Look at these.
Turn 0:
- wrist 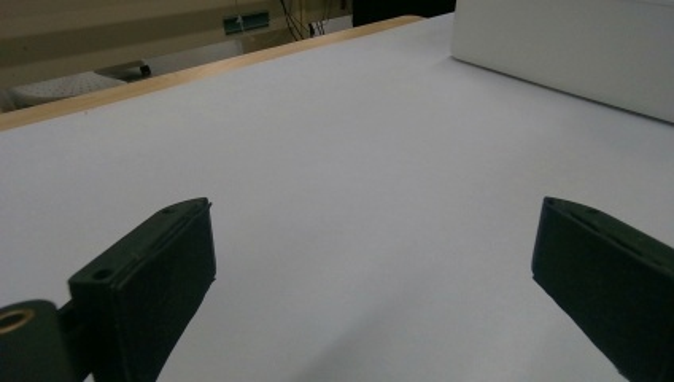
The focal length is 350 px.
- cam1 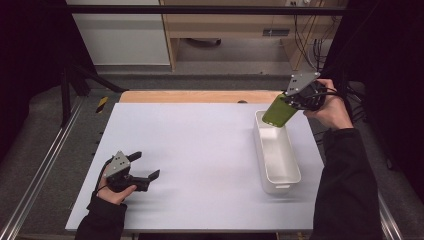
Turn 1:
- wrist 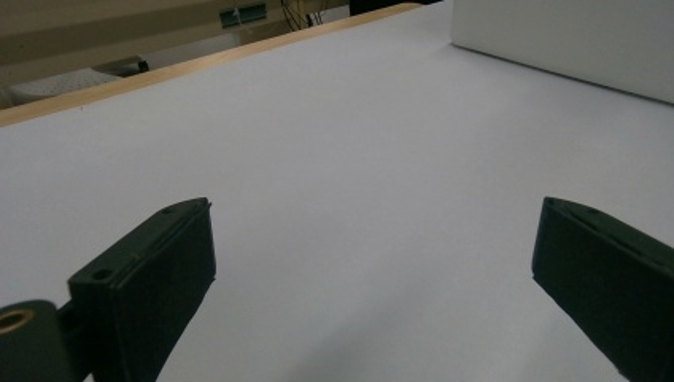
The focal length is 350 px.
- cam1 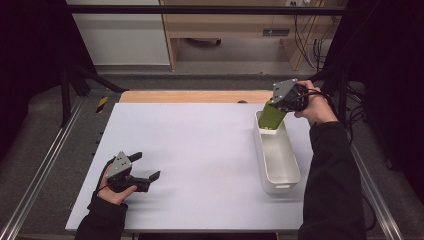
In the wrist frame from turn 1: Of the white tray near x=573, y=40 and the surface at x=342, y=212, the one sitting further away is the white tray near x=573, y=40.
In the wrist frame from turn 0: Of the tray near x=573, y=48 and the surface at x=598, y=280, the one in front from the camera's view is the surface at x=598, y=280.
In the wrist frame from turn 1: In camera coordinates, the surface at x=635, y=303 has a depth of 66 millimetres.
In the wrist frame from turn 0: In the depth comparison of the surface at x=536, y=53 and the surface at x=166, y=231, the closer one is the surface at x=166, y=231.
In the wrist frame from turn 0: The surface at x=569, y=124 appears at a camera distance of 306 millimetres.
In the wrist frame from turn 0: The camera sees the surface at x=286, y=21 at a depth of 1542 millimetres.
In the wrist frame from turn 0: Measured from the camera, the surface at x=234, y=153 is 265 millimetres away.
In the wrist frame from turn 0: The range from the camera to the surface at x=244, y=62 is 472 millimetres.
